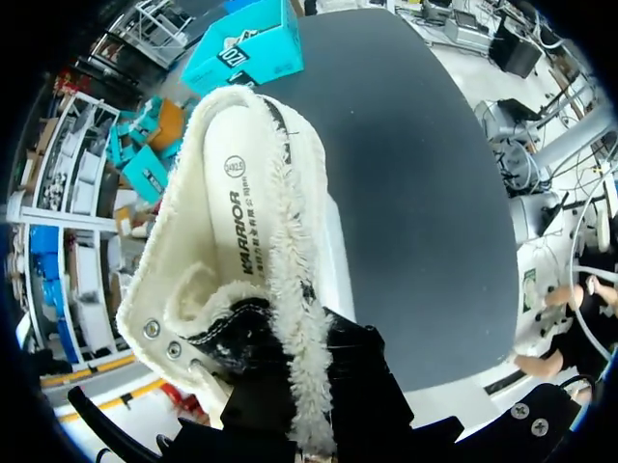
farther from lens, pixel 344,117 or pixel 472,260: pixel 344,117
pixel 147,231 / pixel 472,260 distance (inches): 73.5
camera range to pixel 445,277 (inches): 11.7
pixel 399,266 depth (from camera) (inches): 12.6
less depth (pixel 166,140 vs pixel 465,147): pixel 465,147
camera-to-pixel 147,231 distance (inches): 48.0
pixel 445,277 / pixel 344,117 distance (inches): 14.2
